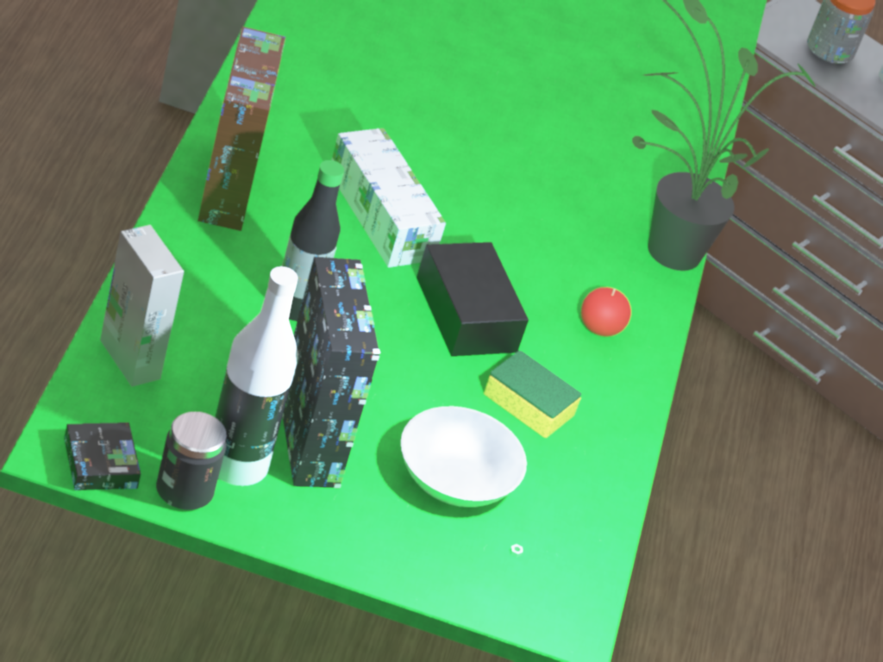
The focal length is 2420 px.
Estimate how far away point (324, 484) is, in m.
2.866
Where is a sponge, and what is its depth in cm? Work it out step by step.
Location: (532, 393)
Edges: (496, 367), (568, 419)
Span in pixels = sqrt((568 - 496)**2 + (419 - 367)**2) = 89 px
True span ~ 11.1 cm
Distance = focal length * true span / span in pixels = 2420 * 11.1 / 89 = 301.8 cm
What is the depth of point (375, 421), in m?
2.975
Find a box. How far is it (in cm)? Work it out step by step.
Location: (102, 456)
Edges: (68, 457), (135, 455)
Span in pixels = sqrt((135 - 68)**2 + (457 - 455)**2) = 67 px
True span ~ 7.8 cm
Distance = focal length * true span / span in pixels = 2420 * 7.8 / 67 = 281.7 cm
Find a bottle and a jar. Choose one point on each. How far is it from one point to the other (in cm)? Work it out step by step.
Bottle: at (258, 384), depth ~ 273.2 cm
Jar: at (191, 461), depth ~ 273.6 cm
Offset across the image ~ 11.5 cm
Depth offset = 273.6 - 273.2 = 0.4 cm
Total distance = sqrt(offset across the image**2 + depth offset**2) = sqrt(11.5**2 + 0.4**2) = 11.5 cm
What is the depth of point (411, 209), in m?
3.182
